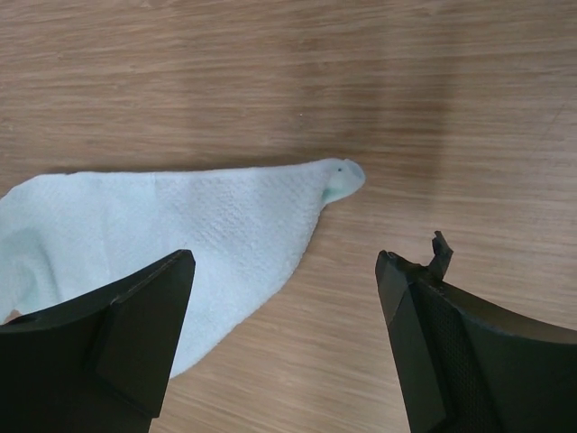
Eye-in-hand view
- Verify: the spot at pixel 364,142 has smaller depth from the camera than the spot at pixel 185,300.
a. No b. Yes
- a
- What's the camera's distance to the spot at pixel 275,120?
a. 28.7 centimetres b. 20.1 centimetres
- b
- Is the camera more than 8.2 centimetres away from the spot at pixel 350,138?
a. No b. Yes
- b
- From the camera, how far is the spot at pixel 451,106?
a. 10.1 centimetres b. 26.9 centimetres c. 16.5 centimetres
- c
